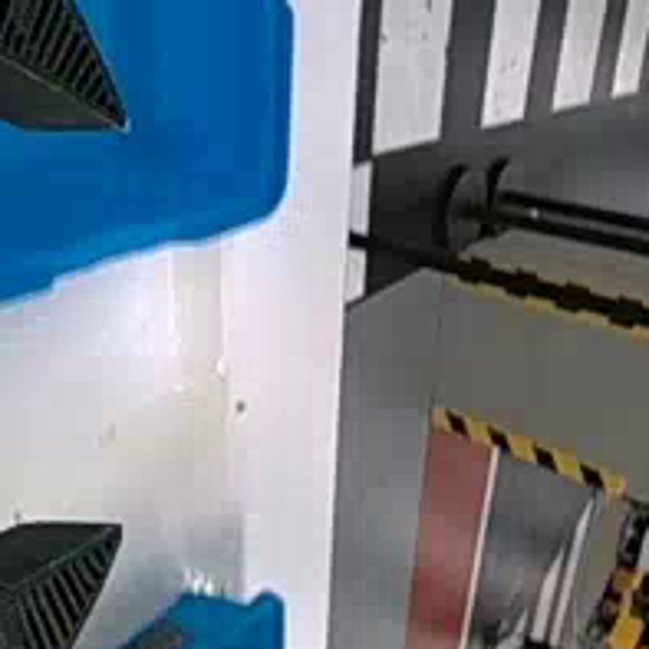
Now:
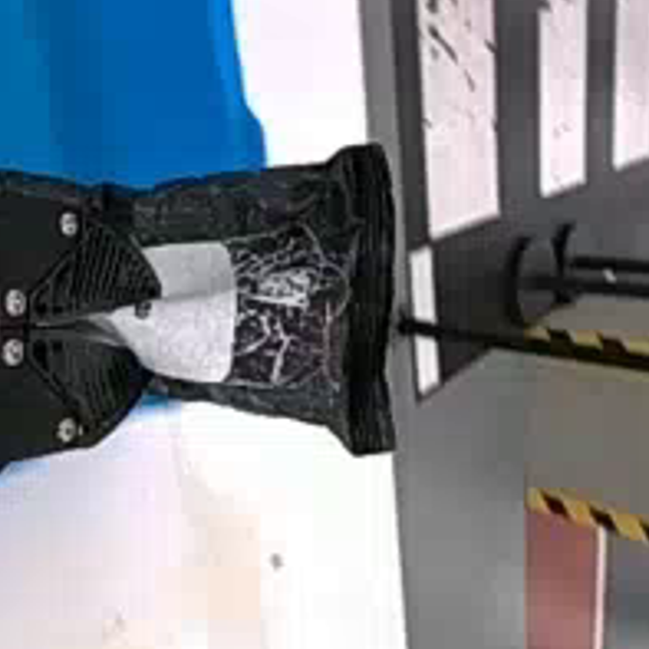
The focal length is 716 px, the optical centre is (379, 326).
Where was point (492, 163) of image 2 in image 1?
[440, 87]
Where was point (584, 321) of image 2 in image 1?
[505, 252]
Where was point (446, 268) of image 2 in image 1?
[383, 186]
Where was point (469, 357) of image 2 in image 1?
[399, 273]
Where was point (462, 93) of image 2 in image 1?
[420, 12]
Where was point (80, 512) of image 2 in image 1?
[93, 332]
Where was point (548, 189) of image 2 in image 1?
[488, 122]
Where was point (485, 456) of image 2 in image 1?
[398, 371]
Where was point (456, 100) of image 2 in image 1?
[413, 18]
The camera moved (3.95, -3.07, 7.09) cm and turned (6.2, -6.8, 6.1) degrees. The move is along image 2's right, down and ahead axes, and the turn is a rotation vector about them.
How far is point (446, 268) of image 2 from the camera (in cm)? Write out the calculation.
Same point in image 1: (383, 186)
Lens distortion: small
With the camera's turn undone = (383, 186) rotated by (-6.2, 6.8, -6.1) degrees = (457, 260)
Disparity in x = 457 - 446 = 11 px
Pixels from centre = 457 - 379 = 78 px
Depth = (focal length · move right - pixels from centre · move ahead) / disparity = (716 · 3.95 - 78 · 7.09) / 11 = (2828.2 - 553.02) / 11 = 2275.18 / 11 = 206.8 cm
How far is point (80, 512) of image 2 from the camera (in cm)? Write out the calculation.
Same point in image 1: (93, 332)
Lens distortion: small
With the camera's turn undone = (93, 332) rotated by (-6.2, 6.8, -6.1) degrees = (192, 433)
Disparity in x = 192 - 80 = 112 px
Pixels from centre = 192 - 379 = -187 px
Depth = (focal length · move right - pixels from centre · move ahead) / disparity = (716 · 3.95 - (-187) · 7.09) / 112 = (2828.2 - (-1325.83)) / 112 = 4154.03 / 112 = 37.1 cm
